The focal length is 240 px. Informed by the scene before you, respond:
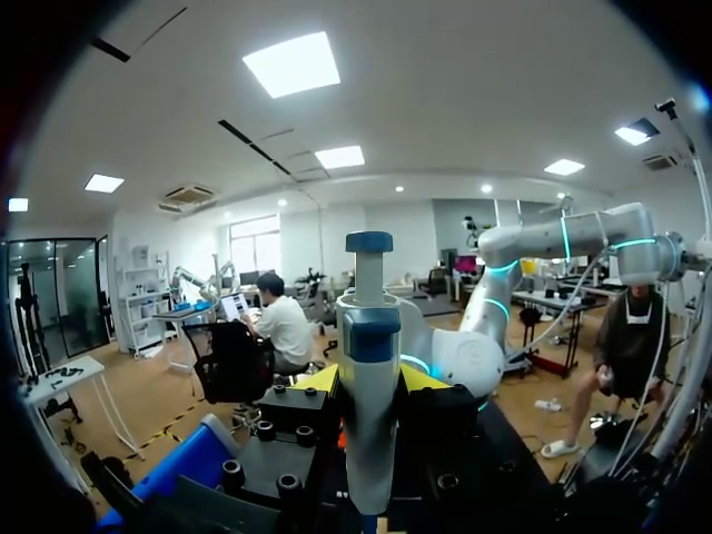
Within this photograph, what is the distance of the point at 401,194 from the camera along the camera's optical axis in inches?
182.07

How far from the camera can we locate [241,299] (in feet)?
7.097

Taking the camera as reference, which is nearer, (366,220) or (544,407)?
(544,407)

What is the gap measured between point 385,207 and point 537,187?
3.497m

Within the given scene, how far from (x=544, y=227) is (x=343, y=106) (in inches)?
81.85

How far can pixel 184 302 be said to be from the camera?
2.709 meters

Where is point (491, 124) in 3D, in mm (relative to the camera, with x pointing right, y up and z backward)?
(1375, 1712, -1941)

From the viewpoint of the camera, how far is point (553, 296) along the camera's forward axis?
189.4cm

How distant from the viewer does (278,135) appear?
208.6cm

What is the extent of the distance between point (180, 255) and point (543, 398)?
635.2 cm

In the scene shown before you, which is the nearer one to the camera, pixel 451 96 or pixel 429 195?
pixel 451 96

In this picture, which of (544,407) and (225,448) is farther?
(544,407)

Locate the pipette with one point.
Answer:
(369, 368)

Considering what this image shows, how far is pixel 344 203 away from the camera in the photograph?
5.183 m

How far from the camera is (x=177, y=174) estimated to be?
7.193 ft

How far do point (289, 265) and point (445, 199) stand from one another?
399.1 cm

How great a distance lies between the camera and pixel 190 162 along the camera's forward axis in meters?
2.066

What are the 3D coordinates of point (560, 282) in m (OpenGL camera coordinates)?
(3.301, -0.065, -3.052)
